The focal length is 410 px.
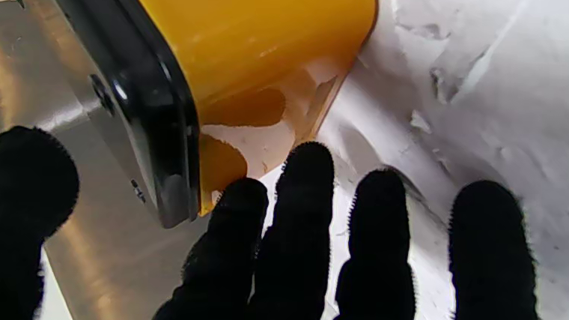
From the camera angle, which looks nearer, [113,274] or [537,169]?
[537,169]

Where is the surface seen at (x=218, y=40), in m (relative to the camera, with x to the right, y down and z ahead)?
(-0.015, -0.028, 0.095)

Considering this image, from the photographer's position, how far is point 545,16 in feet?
0.28

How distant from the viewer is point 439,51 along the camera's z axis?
0.359 ft

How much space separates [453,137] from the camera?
0.12 metres

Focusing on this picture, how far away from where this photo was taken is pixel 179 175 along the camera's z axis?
4.38 inches

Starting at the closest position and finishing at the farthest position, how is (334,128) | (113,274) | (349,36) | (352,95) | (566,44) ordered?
(566,44) → (349,36) → (352,95) → (334,128) → (113,274)

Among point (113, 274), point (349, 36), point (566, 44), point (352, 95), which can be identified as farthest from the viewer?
point (113, 274)

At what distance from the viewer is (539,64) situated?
9.0cm

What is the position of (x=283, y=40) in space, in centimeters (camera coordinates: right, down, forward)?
(-0.1, -3.0, 10.3)

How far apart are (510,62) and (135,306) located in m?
0.40

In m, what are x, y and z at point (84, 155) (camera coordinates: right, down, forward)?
(-0.239, -0.006, 0.471)

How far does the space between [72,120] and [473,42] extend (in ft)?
1.65

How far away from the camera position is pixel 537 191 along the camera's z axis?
105 mm

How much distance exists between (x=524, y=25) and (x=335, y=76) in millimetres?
55

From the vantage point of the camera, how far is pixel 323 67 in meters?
0.12

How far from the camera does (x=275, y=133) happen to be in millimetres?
133

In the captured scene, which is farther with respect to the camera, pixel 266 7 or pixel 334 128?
pixel 334 128

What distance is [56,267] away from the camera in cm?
40.6

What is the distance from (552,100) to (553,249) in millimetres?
42

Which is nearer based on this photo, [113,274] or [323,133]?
[323,133]

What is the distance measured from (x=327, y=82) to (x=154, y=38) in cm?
6.0
